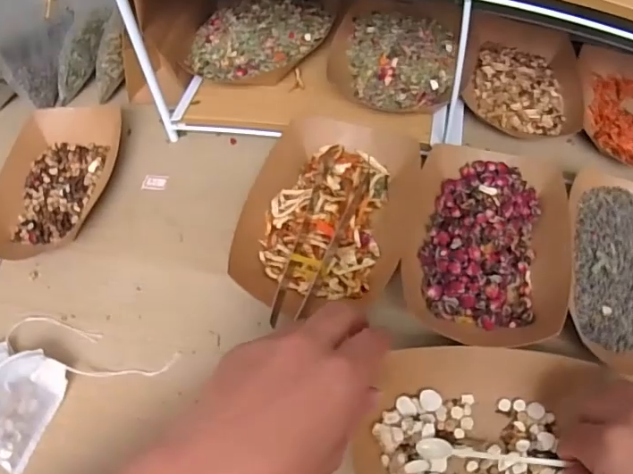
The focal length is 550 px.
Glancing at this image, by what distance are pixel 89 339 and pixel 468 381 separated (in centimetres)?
28.7

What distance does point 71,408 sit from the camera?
1.214 feet

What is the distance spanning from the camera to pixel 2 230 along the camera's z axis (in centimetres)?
46.6

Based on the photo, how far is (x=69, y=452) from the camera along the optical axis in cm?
35.5

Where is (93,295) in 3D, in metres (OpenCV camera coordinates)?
(-0.182, 0.042, 0.425)

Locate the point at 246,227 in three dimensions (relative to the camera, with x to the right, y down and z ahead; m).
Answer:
(-0.052, -0.008, 0.418)

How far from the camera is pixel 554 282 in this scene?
0.376m

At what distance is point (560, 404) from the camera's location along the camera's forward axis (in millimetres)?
343

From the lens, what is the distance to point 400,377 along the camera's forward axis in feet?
1.180

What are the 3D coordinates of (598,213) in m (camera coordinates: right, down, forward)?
(0.231, -0.030, 0.415)

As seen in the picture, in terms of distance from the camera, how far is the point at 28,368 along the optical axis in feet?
1.201

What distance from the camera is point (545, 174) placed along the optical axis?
1.497 feet

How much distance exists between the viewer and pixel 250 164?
48.9 cm
